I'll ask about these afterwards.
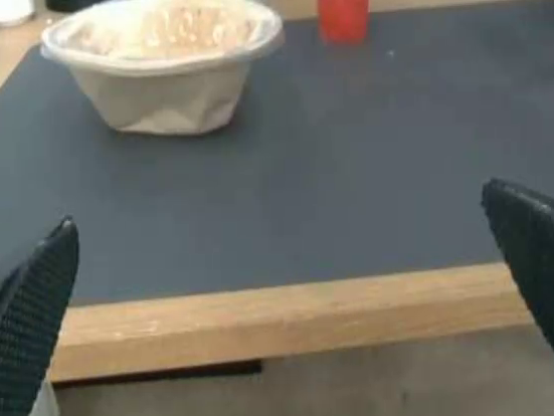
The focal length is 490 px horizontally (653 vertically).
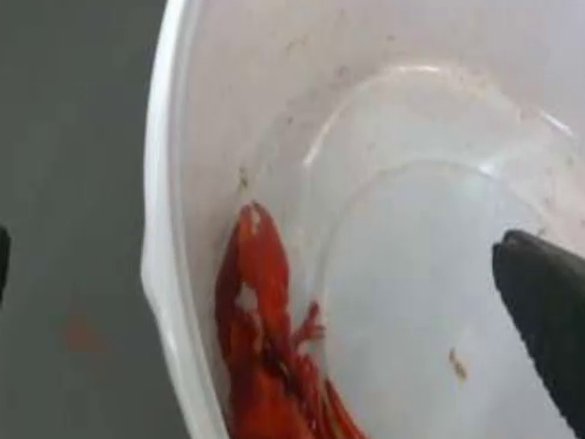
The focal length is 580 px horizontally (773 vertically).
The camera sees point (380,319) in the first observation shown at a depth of 28 cm.
